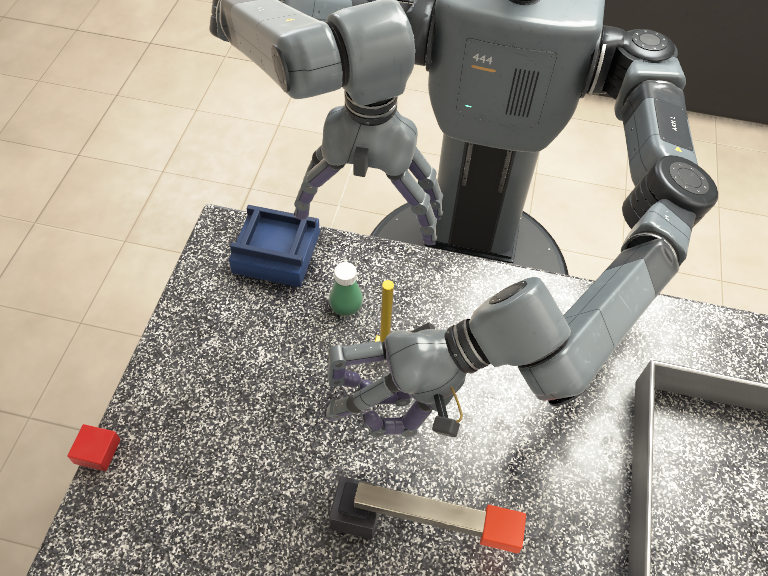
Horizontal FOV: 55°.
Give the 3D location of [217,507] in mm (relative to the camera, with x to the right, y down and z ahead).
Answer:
(-228, 301, 1008)

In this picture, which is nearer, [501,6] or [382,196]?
[501,6]

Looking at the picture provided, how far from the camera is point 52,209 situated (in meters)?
2.469

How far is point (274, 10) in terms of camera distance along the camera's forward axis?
83.6 centimetres

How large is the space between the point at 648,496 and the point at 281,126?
2093mm

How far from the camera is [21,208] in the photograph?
246.8 centimetres

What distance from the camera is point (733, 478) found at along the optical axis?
1053 millimetres

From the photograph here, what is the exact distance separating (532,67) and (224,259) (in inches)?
25.15

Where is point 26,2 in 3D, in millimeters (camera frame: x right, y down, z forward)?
(-1503, -1201, 3089)

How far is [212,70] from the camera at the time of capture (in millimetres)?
2885

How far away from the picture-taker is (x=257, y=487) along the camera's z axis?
3.362 ft

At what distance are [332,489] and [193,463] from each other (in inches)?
7.93

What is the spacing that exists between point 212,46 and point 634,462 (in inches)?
98.59

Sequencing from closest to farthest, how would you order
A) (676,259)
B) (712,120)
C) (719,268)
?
(676,259) < (719,268) < (712,120)

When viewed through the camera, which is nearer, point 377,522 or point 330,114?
point 330,114

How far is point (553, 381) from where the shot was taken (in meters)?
0.803

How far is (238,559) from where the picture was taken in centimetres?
97.0

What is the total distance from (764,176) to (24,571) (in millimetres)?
2655

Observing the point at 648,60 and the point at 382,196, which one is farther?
the point at 382,196

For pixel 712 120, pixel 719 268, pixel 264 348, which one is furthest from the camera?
pixel 712 120

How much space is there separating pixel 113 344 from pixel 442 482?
145.8 cm

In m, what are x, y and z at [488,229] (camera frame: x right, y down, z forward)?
(0.284, -0.159, 1.995)

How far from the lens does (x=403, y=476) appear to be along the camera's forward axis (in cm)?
104.0
